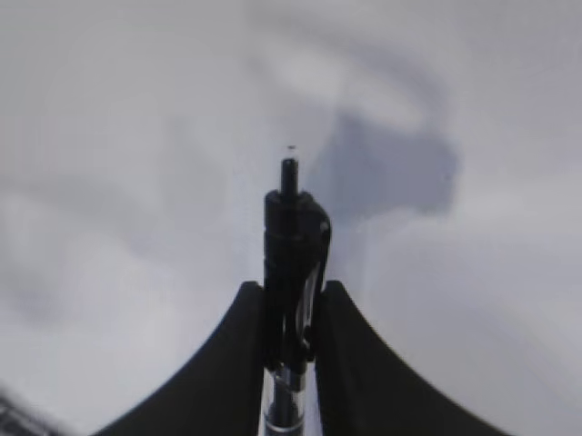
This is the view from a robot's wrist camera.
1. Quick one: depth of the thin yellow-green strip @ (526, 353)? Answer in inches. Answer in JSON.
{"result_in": null}
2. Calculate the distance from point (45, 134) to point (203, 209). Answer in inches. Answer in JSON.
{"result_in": 2.1}
